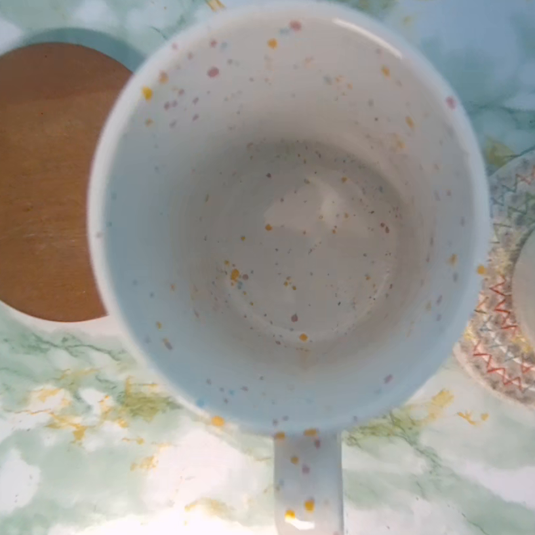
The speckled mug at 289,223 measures 86 mm across.
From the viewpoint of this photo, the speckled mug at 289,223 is 188 mm away.
